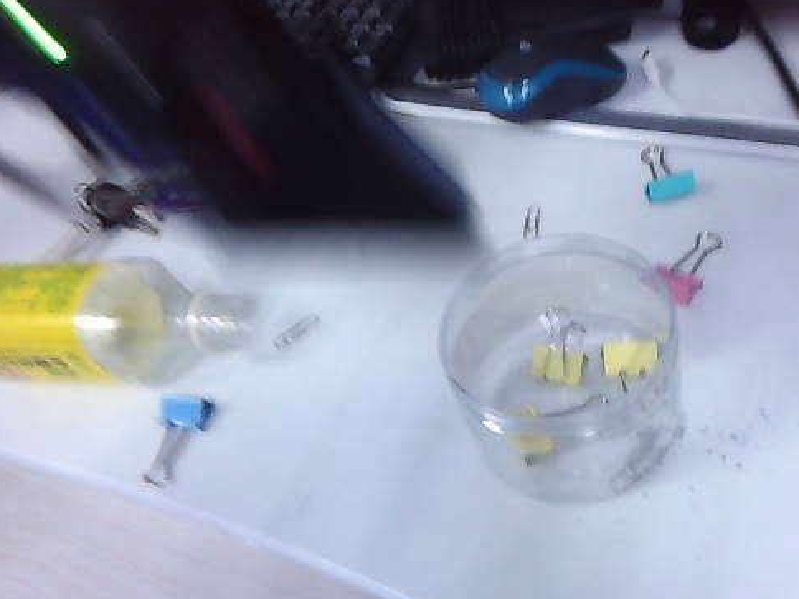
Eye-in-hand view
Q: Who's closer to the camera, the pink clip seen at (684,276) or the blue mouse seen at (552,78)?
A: the pink clip
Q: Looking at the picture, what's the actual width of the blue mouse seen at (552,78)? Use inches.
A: 1.7 in
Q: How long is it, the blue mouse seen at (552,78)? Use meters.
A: 0.096 m
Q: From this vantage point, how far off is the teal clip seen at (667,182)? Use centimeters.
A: 41.6 cm
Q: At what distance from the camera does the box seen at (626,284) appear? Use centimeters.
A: 33.9 cm
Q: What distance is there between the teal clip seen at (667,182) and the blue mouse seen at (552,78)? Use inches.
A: 4.0 in
